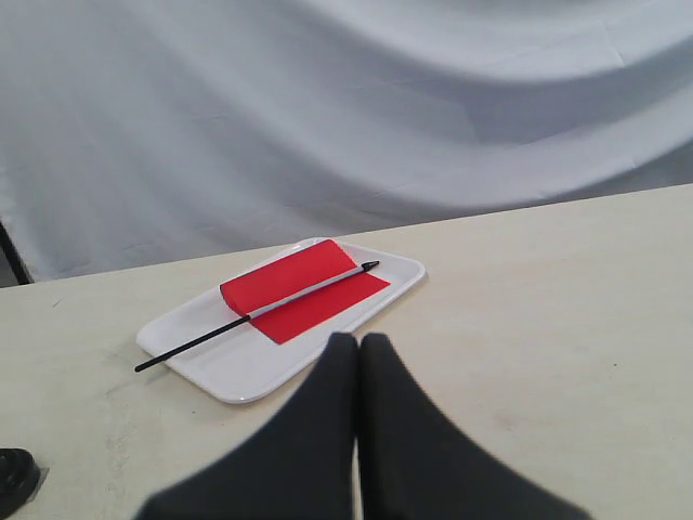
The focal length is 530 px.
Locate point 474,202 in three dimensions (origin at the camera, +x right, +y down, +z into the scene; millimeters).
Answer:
(290, -81, 1193)

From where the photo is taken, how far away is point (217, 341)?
513 mm

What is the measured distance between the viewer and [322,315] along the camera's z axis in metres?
0.522

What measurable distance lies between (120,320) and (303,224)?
627mm

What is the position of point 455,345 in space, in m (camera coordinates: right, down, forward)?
(0.094, 0.091, 0.458)

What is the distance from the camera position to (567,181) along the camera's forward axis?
3.921 feet

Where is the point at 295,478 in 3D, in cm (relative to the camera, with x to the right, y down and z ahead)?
(-0.6, 2.8, 6.2)

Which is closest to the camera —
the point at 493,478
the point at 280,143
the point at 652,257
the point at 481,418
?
the point at 493,478

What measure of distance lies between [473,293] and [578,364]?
0.131m

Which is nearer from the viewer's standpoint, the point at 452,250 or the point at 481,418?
the point at 481,418

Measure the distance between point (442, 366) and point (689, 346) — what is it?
18.8 cm

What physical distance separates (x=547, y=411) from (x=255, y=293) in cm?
30.1

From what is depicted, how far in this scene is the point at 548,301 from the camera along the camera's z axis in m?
0.494

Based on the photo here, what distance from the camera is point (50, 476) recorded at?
1.293 feet

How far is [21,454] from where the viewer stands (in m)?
0.393

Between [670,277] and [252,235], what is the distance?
854 mm

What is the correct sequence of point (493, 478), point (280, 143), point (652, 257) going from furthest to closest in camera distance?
point (280, 143) > point (652, 257) > point (493, 478)

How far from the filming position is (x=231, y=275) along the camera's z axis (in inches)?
25.22

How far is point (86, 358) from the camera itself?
0.529m

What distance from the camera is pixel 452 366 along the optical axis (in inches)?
17.06

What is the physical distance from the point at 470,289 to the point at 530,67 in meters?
0.677

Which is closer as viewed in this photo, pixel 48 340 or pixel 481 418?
pixel 481 418

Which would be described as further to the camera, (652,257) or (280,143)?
(280,143)
